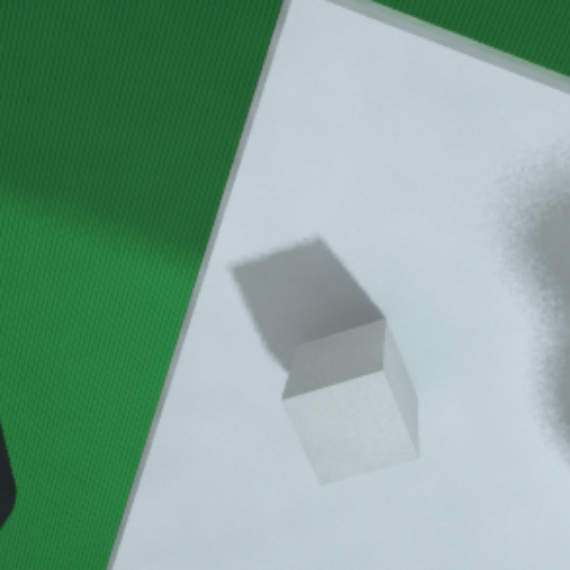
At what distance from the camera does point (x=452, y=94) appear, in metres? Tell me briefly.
Along the camera's viewing axis, point (x=452, y=94) is 0.154 m out.

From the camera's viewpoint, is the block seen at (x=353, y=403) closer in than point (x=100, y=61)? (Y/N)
Y

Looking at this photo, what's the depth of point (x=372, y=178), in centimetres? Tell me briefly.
Looking through the camera, point (x=372, y=178) is about 16.6 cm away.

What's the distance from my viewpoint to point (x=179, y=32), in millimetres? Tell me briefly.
Measured from the camera, point (x=179, y=32) is 1003 mm away.

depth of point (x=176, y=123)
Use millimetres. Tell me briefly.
Seen from the camera, point (x=176, y=123) lies at a depth of 1062 mm.

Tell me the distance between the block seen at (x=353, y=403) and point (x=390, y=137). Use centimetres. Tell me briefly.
A string stretched from the block seen at (x=353, y=403) to point (x=390, y=137) would measure 6.2 cm.

